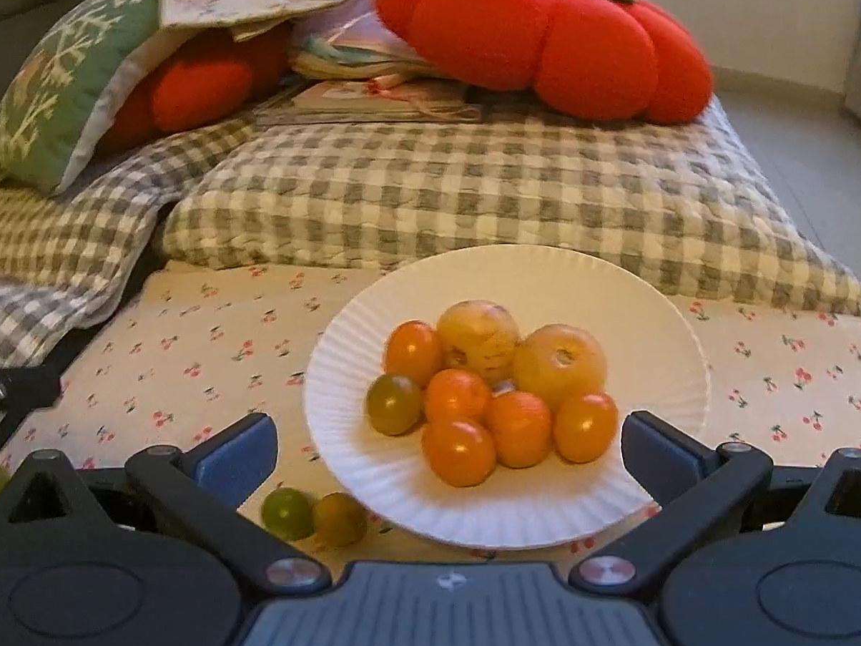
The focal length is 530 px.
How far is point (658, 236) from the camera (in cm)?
36.2
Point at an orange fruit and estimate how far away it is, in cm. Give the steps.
Pixel: (518, 421)
Edge pixels: (508, 392), (534, 464)
Apparent size = √((534 - 508)² + (464 - 392)²) = 77 px
Physical size ≈ 3.7 cm
Depth = focal length × physical size / apparent size = 530 × 3.7 / 77 = 25.5 cm
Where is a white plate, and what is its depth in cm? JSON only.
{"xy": [554, 502], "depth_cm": 22.2}
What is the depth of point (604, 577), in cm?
5.6
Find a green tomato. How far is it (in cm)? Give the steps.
Pixel: (395, 399)
Edge pixels: (394, 375), (394, 436)
Apparent size = 436 - 375 = 61 px
Physical size ≈ 3.1 cm
Depth = focal length × physical size / apparent size = 530 × 3.1 / 61 = 26.9 cm
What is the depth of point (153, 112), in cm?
53.9
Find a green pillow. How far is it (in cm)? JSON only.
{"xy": [61, 102], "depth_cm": 41.8}
